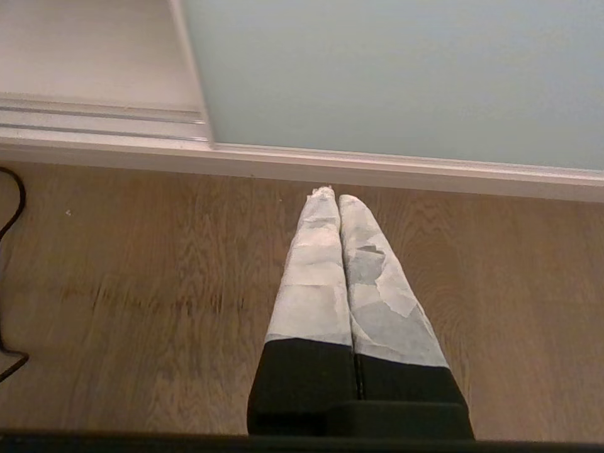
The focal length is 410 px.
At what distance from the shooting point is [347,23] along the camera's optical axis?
0.52 meters

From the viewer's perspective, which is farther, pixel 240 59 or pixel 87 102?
pixel 87 102

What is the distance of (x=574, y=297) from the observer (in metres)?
0.78

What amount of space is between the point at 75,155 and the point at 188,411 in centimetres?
54.0

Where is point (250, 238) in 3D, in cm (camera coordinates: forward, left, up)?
(78.6, 10.1, -2.3)

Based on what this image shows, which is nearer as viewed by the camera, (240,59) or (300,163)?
(240,59)

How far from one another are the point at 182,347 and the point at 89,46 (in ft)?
2.20

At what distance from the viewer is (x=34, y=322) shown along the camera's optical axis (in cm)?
69.2

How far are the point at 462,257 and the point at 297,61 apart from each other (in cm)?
48.9

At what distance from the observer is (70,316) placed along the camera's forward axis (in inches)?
27.59

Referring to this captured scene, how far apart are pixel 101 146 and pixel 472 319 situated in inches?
30.56

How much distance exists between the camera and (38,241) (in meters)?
0.76

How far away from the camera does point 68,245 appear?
75.5 cm

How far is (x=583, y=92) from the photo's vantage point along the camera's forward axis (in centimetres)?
61.7

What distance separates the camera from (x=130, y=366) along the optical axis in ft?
2.21

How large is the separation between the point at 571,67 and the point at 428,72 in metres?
0.20

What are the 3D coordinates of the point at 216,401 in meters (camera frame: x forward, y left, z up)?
(0.659, 0.141, -0.285)

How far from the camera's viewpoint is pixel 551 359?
72.6 cm

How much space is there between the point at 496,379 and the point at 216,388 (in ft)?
1.58

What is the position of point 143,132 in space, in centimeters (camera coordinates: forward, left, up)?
(79.0, 31.1, 18.4)
